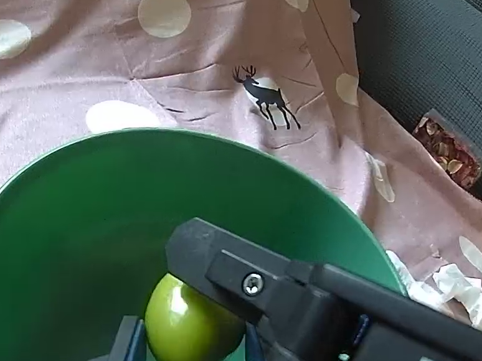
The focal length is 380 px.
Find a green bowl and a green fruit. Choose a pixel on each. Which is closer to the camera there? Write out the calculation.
Green bowl: pixel (65, 251), depth ≈ 16.8 cm
Green fruit: pixel (190, 333), depth ≈ 10.1 cm
Compare the depths: 10.1 < 16.8
Answer: green fruit
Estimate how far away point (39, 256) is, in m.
0.157
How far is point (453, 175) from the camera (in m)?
0.452
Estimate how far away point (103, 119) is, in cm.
31.6
